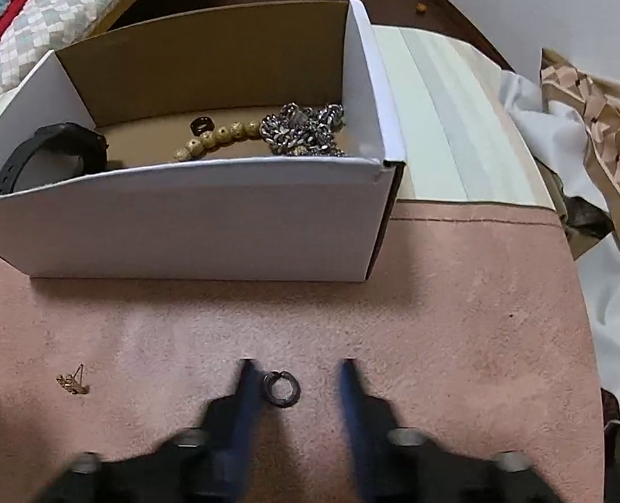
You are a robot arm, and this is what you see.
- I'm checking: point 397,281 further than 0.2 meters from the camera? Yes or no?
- No.
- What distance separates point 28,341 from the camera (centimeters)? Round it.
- 13 centimeters or so.
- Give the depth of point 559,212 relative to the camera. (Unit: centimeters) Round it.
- 48 centimeters, roughly.
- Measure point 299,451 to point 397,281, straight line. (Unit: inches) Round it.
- I get 3 inches.
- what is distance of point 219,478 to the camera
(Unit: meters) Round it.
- Approximately 0.06 meters.
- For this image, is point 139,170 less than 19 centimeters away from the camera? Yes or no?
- Yes.
